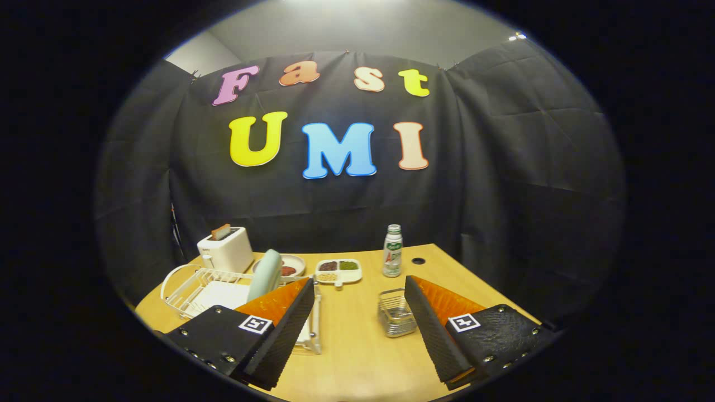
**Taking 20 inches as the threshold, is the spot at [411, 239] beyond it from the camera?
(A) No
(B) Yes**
(B) Yes

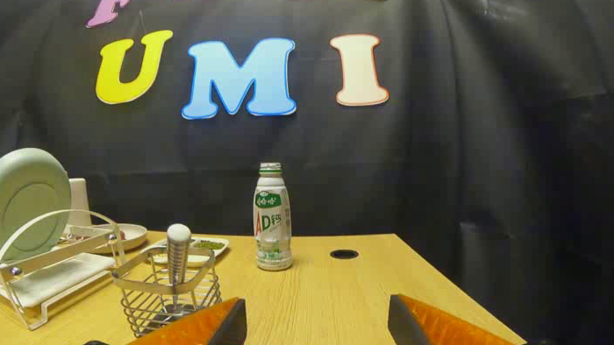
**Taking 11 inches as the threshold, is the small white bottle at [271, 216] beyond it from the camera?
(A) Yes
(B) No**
(A) Yes

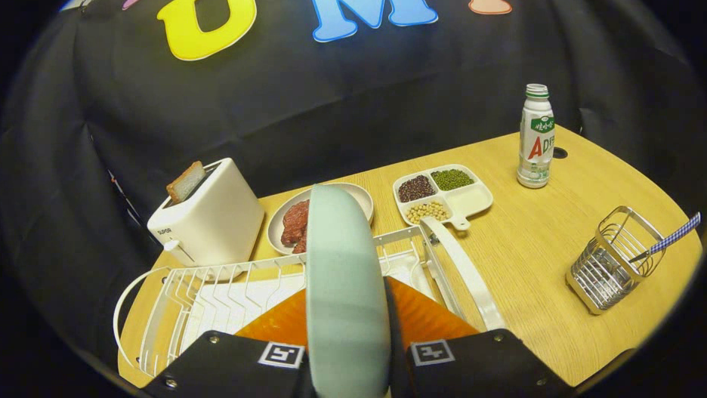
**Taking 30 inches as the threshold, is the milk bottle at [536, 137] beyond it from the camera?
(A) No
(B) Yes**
(A) No

